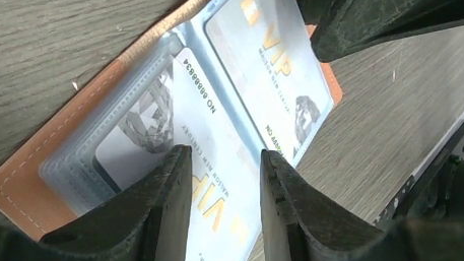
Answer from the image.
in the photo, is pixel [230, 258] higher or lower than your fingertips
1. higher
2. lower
2

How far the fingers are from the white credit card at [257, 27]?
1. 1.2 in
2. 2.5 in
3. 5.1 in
2

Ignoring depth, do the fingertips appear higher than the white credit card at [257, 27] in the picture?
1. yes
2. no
2

